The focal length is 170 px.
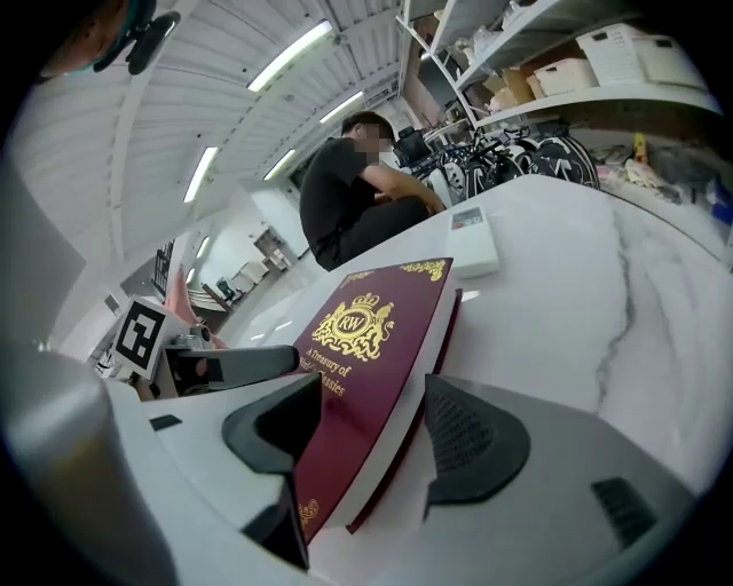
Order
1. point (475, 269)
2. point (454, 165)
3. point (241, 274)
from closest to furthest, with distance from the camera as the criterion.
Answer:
point (475, 269), point (454, 165), point (241, 274)

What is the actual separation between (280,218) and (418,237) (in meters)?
5.478

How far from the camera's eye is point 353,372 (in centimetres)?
11.3

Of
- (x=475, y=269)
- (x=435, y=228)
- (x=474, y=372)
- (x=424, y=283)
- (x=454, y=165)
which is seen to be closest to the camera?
(x=474, y=372)

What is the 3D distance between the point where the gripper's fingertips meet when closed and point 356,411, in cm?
2.5

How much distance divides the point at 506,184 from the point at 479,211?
0.527ft

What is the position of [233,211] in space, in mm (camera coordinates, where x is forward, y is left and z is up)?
(3903, 3882, 2307)

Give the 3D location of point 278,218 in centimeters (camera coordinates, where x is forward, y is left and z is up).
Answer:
(453.4, 266.4, 218.5)

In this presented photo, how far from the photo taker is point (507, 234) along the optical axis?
0.181 m

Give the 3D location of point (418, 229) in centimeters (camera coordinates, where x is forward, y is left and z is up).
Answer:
(34.5, -10.5, 13.2)

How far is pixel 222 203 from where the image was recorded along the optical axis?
3.675 metres

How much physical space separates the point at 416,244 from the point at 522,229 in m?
0.173

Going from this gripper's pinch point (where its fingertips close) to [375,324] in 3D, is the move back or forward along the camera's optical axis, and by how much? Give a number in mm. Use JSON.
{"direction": "forward", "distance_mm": 36}

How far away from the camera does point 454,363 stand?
0.122 m

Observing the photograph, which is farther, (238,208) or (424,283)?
(238,208)

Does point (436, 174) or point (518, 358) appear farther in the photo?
point (436, 174)

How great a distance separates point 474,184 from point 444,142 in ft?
7.126

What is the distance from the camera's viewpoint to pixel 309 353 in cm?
15.4

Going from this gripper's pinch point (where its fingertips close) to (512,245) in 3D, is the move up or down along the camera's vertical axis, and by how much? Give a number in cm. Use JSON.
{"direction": "up", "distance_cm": 10.7}

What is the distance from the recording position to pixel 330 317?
0.164m

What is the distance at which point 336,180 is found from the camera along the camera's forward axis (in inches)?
23.33

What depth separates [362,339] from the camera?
5.31 inches

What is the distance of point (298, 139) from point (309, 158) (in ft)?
4.042

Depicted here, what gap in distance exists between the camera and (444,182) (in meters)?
0.997

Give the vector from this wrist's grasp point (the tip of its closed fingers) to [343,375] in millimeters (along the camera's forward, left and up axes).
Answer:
(9, 12, -8)

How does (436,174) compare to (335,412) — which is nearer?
(335,412)

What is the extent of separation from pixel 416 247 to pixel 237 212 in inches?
224.95
